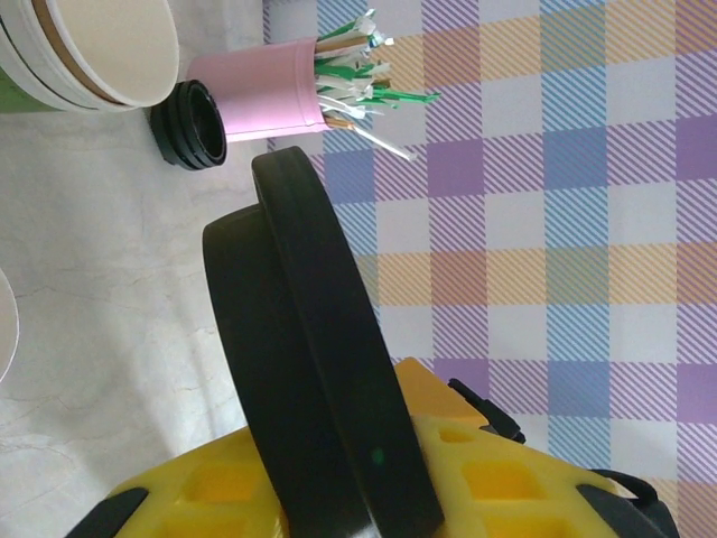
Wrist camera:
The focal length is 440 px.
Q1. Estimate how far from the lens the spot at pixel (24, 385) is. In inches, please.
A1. 12.4 inches.

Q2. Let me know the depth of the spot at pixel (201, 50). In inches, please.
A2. 21.2 inches.

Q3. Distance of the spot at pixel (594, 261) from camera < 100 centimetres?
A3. Yes.

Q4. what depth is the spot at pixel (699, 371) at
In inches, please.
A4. 25.4 inches.

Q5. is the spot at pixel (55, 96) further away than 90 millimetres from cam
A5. Yes.

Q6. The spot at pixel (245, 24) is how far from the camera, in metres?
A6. 0.651 metres.

